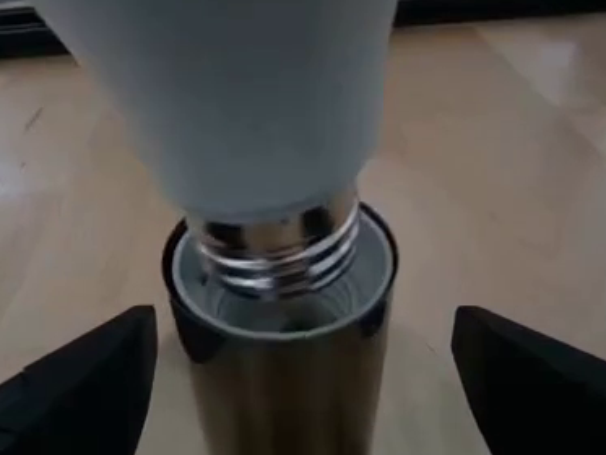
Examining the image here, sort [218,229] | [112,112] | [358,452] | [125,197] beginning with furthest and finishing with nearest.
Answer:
[112,112], [125,197], [358,452], [218,229]

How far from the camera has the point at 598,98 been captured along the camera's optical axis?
0.305 metres

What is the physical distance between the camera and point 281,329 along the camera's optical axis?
0.269ft

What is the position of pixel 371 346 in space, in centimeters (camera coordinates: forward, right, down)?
(9.4, 1.2, 2.1)

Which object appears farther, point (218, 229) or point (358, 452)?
point (358, 452)

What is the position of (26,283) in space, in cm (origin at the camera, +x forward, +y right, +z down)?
(19.3, -10.6, 2.2)

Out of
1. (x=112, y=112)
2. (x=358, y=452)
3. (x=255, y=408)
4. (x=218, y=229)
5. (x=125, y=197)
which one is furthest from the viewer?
(x=112, y=112)

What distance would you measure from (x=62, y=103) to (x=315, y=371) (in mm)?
295

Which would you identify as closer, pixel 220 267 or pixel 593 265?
pixel 220 267

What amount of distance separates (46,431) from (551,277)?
18.0cm

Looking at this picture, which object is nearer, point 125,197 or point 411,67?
point 125,197

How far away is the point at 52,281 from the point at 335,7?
18.0 cm

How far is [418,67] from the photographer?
0.347m

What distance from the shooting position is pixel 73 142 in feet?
0.915

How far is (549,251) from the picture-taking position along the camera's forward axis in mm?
205

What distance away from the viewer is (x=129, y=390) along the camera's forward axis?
3.38 inches

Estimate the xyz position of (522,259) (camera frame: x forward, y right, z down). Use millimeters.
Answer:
(202, 81, 12)

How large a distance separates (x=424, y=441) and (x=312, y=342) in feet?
0.263

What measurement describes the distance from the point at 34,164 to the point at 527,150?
0.246 metres

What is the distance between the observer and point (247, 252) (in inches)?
3.01

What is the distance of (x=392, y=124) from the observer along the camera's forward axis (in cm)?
28.7

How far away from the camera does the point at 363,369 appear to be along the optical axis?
0.096m

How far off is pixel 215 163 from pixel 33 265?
17.1 centimetres
